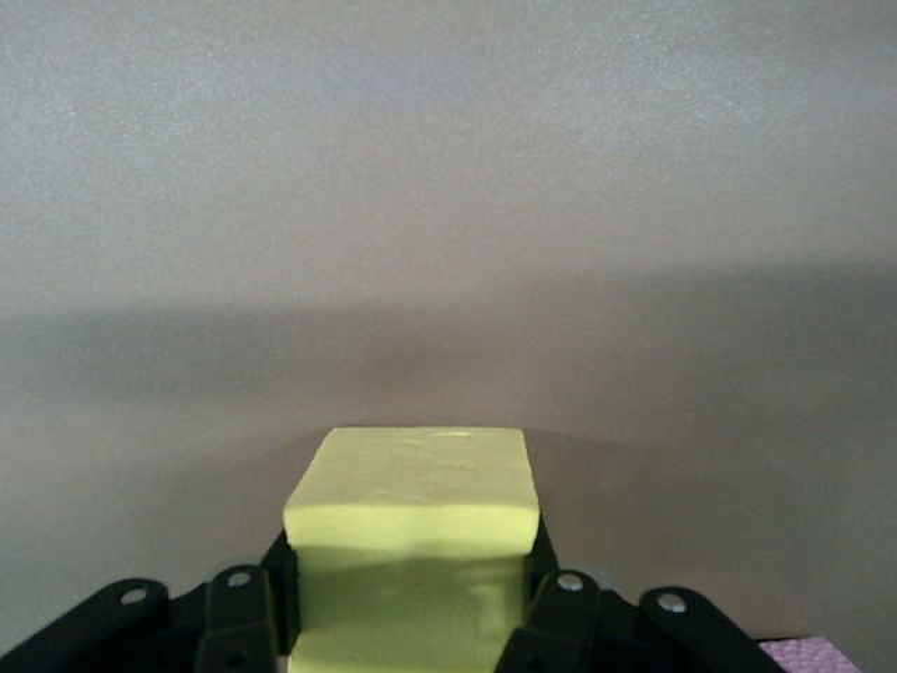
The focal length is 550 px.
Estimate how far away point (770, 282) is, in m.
0.164
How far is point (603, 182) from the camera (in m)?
0.158
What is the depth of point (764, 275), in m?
0.163
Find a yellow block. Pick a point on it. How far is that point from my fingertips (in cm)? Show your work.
Where the fingertips would meet: at (418, 548), depth ≈ 16.4 cm
Yellow block: at (412, 522), depth ≈ 12.1 cm
Ahead = object depth - fingertip depth = 12.1 - 16.4 = -4.3 cm
Right of the fingertips ≈ 0.1 cm
Down from the fingertips ≈ -2.2 cm
Total distance = √(ahead² + right² + down²) = √((-4.3)² + 0.1² + (-2.2)²) = 4.8 cm
